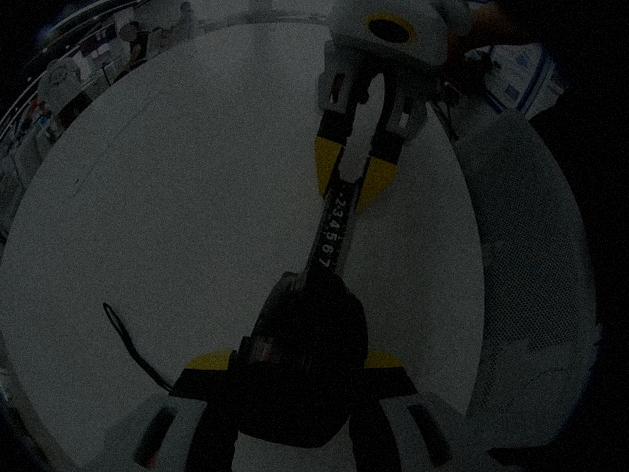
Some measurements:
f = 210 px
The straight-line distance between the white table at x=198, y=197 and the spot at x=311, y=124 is 162 millimetres.
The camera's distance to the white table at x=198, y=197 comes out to 178 millimetres.
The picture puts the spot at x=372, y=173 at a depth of 144 millimetres.
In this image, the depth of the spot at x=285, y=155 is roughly 204 millimetres.
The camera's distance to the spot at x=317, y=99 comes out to 131 millimetres.
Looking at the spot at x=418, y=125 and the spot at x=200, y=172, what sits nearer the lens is the spot at x=418, y=125.
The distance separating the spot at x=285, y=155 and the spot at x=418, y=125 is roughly 135 millimetres.
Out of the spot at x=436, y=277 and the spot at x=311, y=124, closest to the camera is the spot at x=436, y=277.
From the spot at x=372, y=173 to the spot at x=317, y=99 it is 72 millimetres.
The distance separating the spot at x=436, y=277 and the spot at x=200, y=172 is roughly 258 millimetres.
